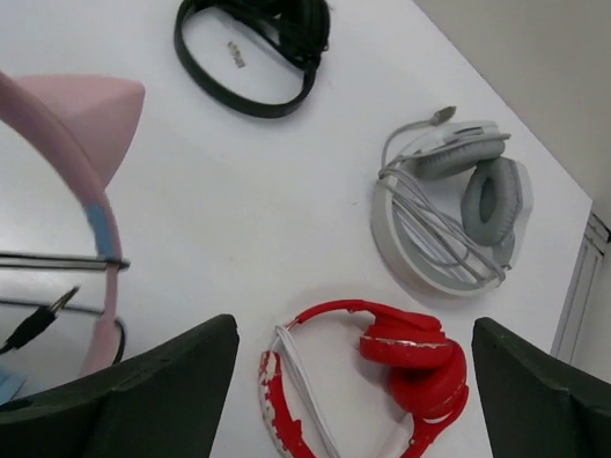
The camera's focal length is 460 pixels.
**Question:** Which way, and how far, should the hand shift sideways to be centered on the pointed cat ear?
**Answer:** 10.3cm left, more or less.

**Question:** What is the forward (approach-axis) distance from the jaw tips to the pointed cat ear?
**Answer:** The pointed cat ear is 8.2cm ahead.

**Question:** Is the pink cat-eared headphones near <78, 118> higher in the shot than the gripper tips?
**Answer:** Yes.

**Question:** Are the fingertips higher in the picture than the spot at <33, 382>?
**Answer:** Yes.

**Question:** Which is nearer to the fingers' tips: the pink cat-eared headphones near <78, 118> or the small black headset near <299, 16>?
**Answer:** The pink cat-eared headphones.

